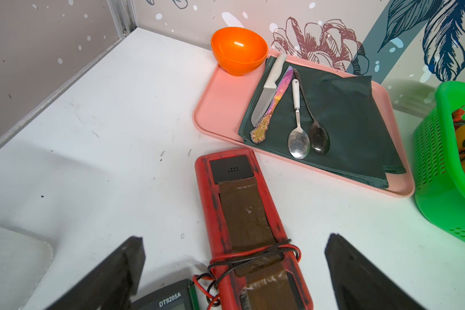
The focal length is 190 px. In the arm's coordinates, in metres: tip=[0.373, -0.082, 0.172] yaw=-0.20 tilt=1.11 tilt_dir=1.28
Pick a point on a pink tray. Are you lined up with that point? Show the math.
Pink tray: pixel (218, 112)
Where the gripper would land if lowered straight down: (216, 263)
Error right in the picture ≈ -0.004 m
Error up in the picture ≈ 0.218 m
Picture right, in the arm's axes = (cos(yaw), sin(yaw)) = (cos(-0.20), sin(-0.20)) = (0.980, -0.199)
Picture up, in the arm's axes = (-sin(yaw), cos(yaw)) = (0.199, 0.980)
Move = error right * picture right + error up * picture up = -0.004 * (0.980, -0.199) + 0.218 * (0.199, 0.980) = (0.039, 0.214) m
Target = tip + move = (0.373, -0.082) + (0.039, 0.214) = (0.412, 0.132) m
Distance to move = sqrt(0.039^2 + 0.214^2) = 0.218 m
Lined up (within 0.02 m)? 0.218 >= 0.02, so no
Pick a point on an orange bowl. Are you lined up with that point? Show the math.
Orange bowl: pixel (239, 48)
Where the gripper would land if lowered straight down: (216, 263)
Error right in the picture ≈ 0.030 m
Error up in the picture ≈ 0.361 m
Picture right, in the arm's axes = (cos(yaw), sin(yaw)) = (cos(-0.20), sin(-0.20)) = (0.980, -0.199)
Picture up, in the arm's axes = (-sin(yaw), cos(yaw)) = (0.199, 0.980)
Move = error right * picture right + error up * picture up = 0.030 * (0.980, -0.199) + 0.361 * (0.199, 0.980) = (0.101, 0.348) m
Target = tip + move = (0.373, -0.082) + (0.101, 0.348) = (0.474, 0.266) m
Distance to move = sqrt(0.101^2 + 0.348^2) = 0.362 m
Lined up (within 0.02 m)? 0.362 >= 0.02, so no
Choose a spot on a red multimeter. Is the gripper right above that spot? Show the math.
Red multimeter: pixel (222, 168)
Where the gripper would land if lowered straight down: (216, 263)
Error right in the picture ≈ 0.002 m
Error up in the picture ≈ 0.098 m
Picture right, in the arm's axes = (cos(yaw), sin(yaw)) = (cos(-0.20), sin(-0.20)) = (0.980, -0.199)
Picture up, in the arm's axes = (-sin(yaw), cos(yaw)) = (0.199, 0.980)
Move = error right * picture right + error up * picture up = 0.002 * (0.980, -0.199) + 0.098 * (0.199, 0.980) = (0.021, 0.096) m
Target = tip + move = (0.373, -0.082) + (0.021, 0.096) = (0.394, 0.014) m
Distance to move = sqrt(0.021^2 + 0.096^2) = 0.098 m
Lined up (within 0.02 m)? 0.098 >= 0.02, so no
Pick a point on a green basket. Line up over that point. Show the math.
Green basket: pixel (454, 207)
Where the gripper would land if lowered straight down: (216, 263)
Error right in the picture ≈ 0.309 m
Error up in the picture ≈ 0.060 m
Picture right, in the arm's axes = (cos(yaw), sin(yaw)) = (cos(-0.20), sin(-0.20)) = (0.980, -0.199)
Picture up, in the arm's axes = (-sin(yaw), cos(yaw)) = (0.199, 0.980)
Move = error right * picture right + error up * picture up = 0.309 * (0.980, -0.199) + 0.060 * (0.199, 0.980) = (0.315, -0.003) m
Target = tip + move = (0.373, -0.082) + (0.315, -0.003) = (0.688, -0.085) m
Distance to move = sqrt(0.315^2 + (-0.003)^2) = 0.315 m
Lined up before moving (within 0.02 m)? 0.315 >= 0.02, so no
